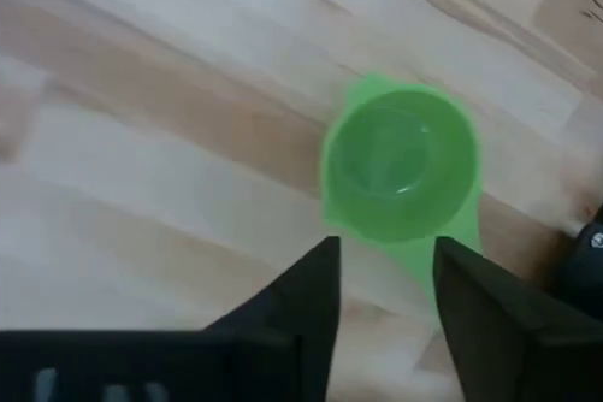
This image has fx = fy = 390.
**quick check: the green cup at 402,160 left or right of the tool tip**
right

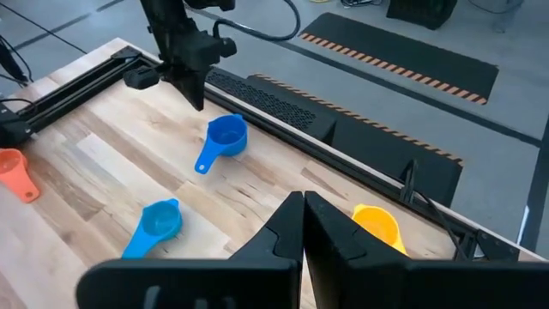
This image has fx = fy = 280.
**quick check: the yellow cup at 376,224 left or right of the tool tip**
right

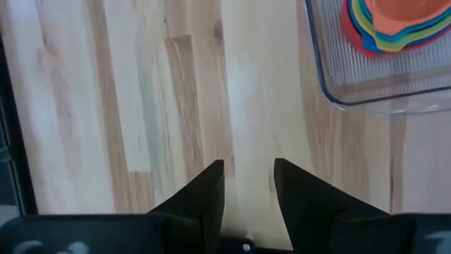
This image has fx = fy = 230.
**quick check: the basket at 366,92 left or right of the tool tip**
right

